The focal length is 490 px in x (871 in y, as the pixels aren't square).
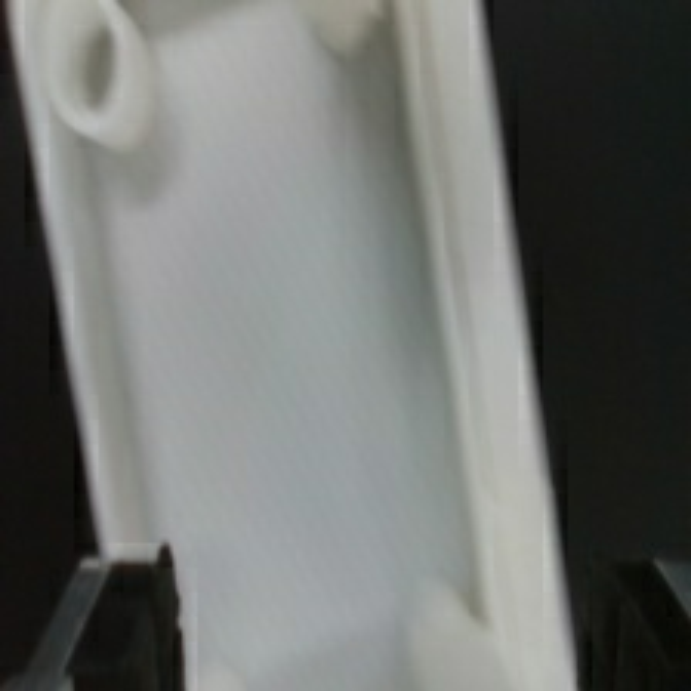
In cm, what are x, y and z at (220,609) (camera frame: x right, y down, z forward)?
(-5.8, 6.8, 22.0)

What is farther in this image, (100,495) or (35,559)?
(35,559)

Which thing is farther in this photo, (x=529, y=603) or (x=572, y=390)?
(x=572, y=390)

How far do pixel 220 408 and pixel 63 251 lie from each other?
7.3 cm

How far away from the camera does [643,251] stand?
21.2 cm

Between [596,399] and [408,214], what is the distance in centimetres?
9.4

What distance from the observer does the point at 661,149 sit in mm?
211

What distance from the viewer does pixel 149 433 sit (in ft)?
0.715

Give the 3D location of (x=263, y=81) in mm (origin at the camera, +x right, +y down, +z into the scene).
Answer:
(-38, -63, 212)

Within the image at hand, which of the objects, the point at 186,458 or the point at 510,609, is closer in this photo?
the point at 510,609

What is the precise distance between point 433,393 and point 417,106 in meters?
0.070

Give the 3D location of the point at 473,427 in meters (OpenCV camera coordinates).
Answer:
(0.048, 0.019, 0.190)

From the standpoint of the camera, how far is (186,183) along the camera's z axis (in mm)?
214

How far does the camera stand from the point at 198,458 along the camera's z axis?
8.57 inches

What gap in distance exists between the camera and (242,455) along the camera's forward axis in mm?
217

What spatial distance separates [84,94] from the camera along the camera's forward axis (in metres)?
0.199

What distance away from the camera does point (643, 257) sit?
21.2 cm

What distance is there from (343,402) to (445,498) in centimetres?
5.1

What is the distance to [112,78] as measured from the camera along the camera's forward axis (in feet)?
0.680

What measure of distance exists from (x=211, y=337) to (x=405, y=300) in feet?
0.284

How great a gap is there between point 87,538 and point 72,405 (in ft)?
0.114
